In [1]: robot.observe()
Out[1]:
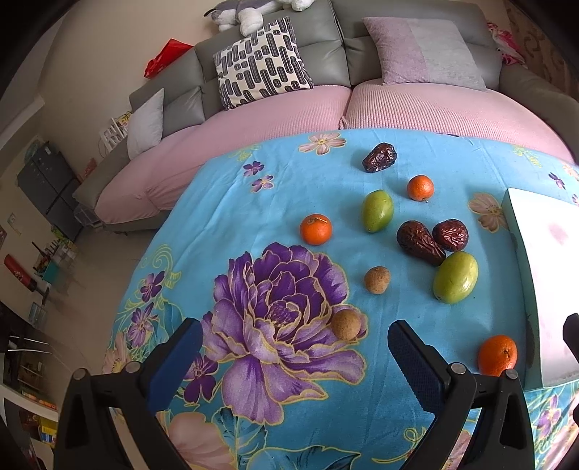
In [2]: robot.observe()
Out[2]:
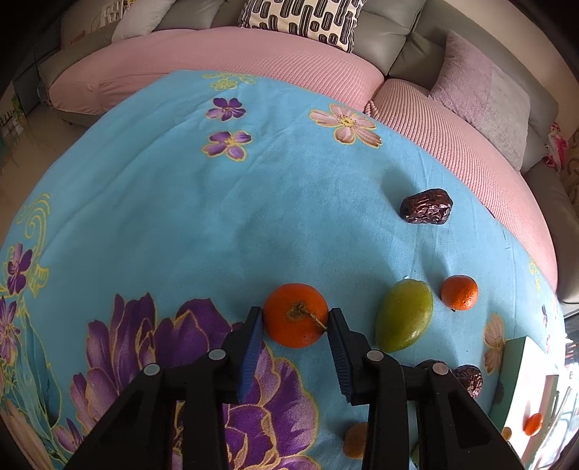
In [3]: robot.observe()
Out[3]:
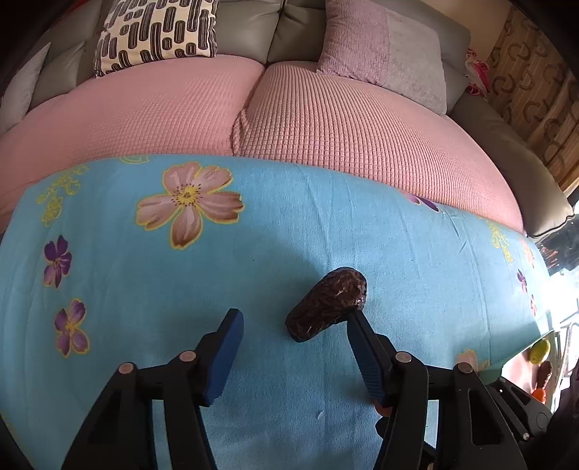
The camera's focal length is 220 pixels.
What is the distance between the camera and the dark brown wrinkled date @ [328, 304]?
The depth is 11.9cm.
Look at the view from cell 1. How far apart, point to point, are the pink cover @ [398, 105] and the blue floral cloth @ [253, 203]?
Close to 44.2cm.
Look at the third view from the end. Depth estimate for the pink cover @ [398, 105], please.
It's roughly 41.3cm from the lens.
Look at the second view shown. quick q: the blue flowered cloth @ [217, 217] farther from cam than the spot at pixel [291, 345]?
Yes.
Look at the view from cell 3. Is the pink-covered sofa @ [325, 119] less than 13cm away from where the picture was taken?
No.
